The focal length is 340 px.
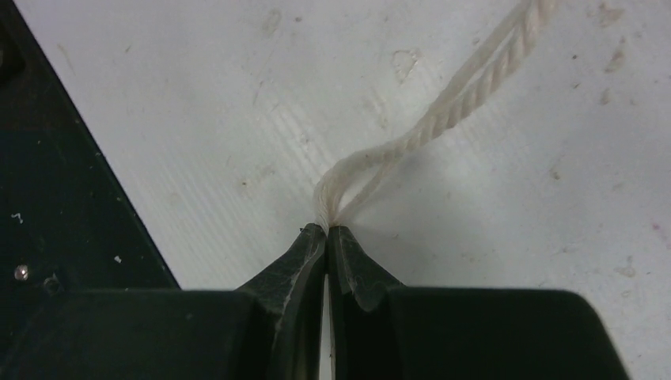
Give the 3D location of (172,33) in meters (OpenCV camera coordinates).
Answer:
(-0.074, -0.072, 0.158)

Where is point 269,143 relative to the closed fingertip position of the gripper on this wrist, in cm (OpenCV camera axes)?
(-2.5, -3.9, 0.4)

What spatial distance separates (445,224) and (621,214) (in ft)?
0.21

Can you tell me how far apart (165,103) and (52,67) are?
68 mm

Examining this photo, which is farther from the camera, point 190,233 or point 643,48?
point 190,233

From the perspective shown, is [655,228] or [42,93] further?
[42,93]

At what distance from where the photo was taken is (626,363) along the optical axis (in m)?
0.13

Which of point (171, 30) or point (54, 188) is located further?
point (54, 188)

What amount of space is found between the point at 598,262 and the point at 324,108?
0.409 ft

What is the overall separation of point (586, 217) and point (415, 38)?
9.6 cm

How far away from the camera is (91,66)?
0.17 metres

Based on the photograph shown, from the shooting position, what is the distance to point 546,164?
13.2cm

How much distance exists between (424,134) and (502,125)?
1.17 inches

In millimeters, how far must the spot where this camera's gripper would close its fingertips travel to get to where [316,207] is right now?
11

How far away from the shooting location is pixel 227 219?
162 millimetres

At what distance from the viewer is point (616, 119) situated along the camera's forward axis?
125 millimetres

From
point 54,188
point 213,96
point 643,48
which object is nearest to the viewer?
point 643,48

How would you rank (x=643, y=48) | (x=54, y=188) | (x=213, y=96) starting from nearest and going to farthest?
(x=643, y=48), (x=213, y=96), (x=54, y=188)

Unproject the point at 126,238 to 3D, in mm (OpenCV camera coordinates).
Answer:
(-106, 25, 175)

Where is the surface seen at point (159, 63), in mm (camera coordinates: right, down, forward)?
(-82, -59, 161)

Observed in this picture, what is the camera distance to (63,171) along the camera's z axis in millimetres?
177

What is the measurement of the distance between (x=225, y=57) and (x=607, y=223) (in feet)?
0.56

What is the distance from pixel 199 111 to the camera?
15.9 centimetres

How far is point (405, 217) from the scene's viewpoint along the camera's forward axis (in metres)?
0.14

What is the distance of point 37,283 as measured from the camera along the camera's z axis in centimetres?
18.7

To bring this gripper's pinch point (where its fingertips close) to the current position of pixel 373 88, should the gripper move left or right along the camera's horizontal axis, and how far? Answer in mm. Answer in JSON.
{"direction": "right", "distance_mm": 20}

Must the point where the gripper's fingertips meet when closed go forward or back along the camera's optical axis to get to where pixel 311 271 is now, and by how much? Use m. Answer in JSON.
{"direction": "back", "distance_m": 0.051}
